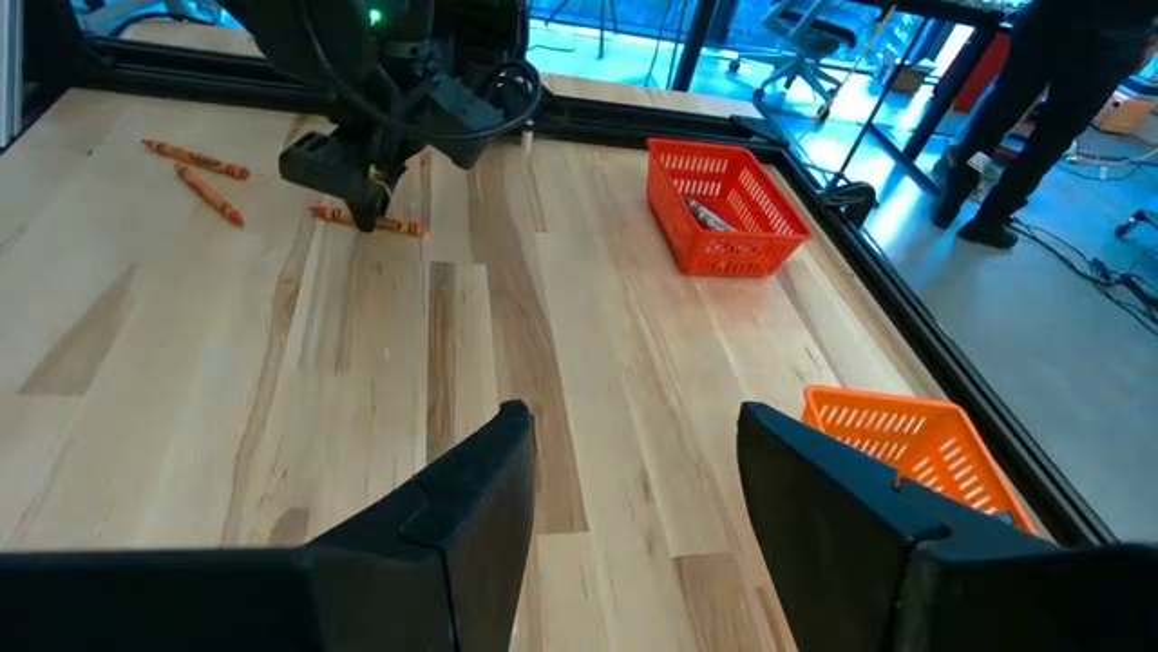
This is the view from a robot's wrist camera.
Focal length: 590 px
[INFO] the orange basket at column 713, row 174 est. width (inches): 5.0
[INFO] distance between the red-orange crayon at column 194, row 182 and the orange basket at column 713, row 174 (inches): 18.3
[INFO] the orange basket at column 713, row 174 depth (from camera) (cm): 60.6
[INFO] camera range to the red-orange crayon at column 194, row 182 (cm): 45.9
